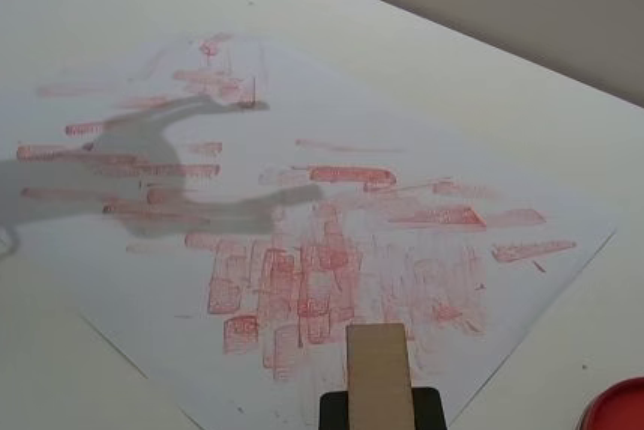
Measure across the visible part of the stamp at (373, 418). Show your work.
True size ≈ 1.8 cm
Edge pixels: (346, 420), (414, 417)
Apparent size = sqrt((414 - 346)^2 + (420 - 417)^2) = 68 px
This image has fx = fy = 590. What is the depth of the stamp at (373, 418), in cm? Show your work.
Distance = focal length * true size / apparent size = 590 * 1.8 / 68 = 15.6 cm
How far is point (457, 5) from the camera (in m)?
0.44
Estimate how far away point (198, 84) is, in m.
0.34
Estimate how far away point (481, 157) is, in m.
0.32
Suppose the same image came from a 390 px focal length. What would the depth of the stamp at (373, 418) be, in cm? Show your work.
Distance = focal length * true size / apparent size = 390 * 1.8 / 68 = 10.3 cm
